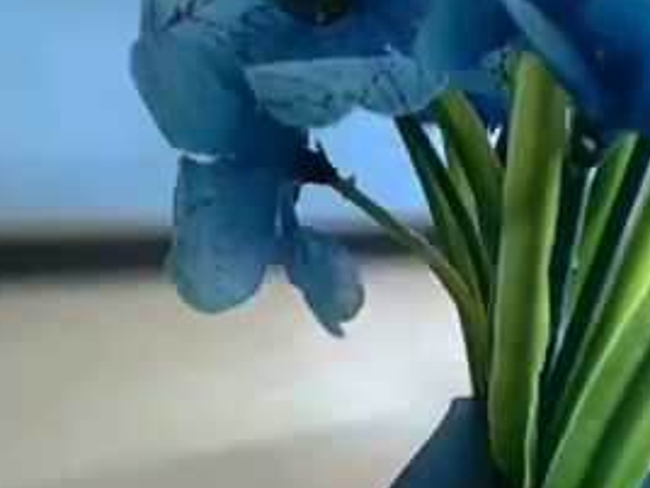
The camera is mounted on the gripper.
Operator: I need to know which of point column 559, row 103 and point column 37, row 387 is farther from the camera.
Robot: point column 37, row 387
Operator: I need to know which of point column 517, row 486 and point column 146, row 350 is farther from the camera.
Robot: point column 146, row 350
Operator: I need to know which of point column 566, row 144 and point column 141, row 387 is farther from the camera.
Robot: point column 141, row 387
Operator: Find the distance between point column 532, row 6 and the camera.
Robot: 7.5 centimeters
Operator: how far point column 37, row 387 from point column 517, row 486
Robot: 32.4 centimeters
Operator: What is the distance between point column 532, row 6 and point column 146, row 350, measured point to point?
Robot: 34.7 centimeters
